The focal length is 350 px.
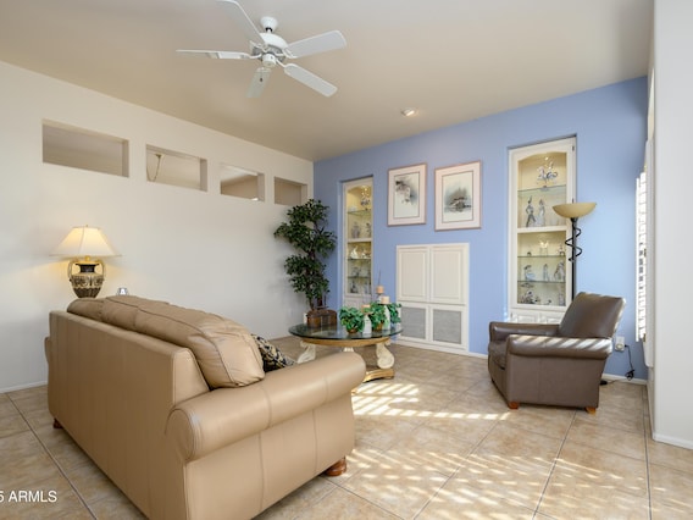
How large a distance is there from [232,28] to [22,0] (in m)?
1.32

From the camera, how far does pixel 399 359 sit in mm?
4044

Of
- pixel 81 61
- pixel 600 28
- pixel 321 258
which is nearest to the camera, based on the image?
pixel 600 28

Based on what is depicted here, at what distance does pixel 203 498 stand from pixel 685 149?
304 cm

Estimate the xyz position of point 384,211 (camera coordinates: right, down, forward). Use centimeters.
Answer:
(56, -70, 501)

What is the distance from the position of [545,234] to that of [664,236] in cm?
183

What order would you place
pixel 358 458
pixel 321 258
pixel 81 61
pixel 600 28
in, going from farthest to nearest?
1. pixel 321 258
2. pixel 81 61
3. pixel 600 28
4. pixel 358 458

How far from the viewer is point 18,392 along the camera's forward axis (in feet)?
10.4

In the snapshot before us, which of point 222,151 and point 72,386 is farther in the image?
point 222,151

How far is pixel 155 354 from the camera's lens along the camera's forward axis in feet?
4.32

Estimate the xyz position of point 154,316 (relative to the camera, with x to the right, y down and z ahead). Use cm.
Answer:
(-83, 24, 154)

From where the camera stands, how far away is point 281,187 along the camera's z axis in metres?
6.76

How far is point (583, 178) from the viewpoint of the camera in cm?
344

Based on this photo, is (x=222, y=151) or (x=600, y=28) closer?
(x=600, y=28)

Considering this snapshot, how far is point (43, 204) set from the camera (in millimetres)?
3350

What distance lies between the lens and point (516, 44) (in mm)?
2717

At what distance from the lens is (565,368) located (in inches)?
98.6

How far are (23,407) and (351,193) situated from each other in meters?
4.41

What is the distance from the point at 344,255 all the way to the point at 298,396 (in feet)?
13.9

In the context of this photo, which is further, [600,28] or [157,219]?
[157,219]

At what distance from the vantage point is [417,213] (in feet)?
15.3

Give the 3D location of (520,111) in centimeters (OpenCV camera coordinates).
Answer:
(195, -166, 382)

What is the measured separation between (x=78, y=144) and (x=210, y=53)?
141 inches
